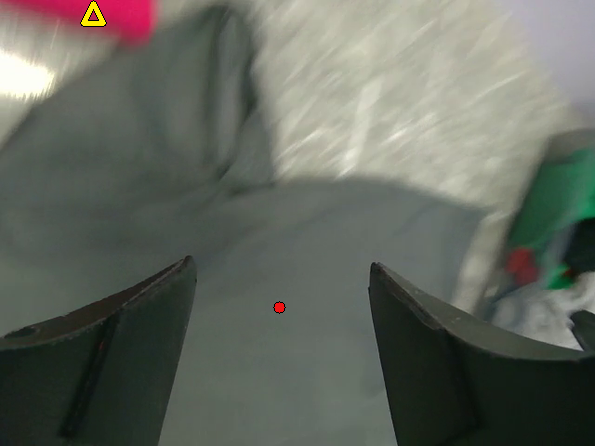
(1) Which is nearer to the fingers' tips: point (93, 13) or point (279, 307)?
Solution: Point (93, 13)
